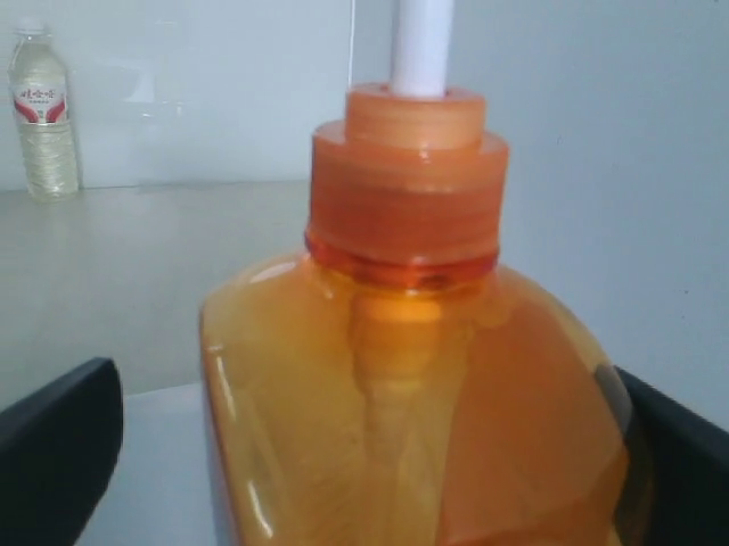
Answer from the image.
Operator: What's the camera's distance to the surface at (48, 23)?
1: 343 millimetres 2: 3217 millimetres 3: 723 millimetres 4: 1525 millimetres
Robot: 3
Operator: What depth would a depth sensor at the camera report for the surface at (605, 280)?
1: 809 millimetres 2: 405 millimetres
Robot: 2
Operator: Which sits closer to the camera, the surface at (141, 212) or the surface at (190, 257), in this frame?
1: the surface at (141, 212) 2: the surface at (190, 257)
Robot: 2
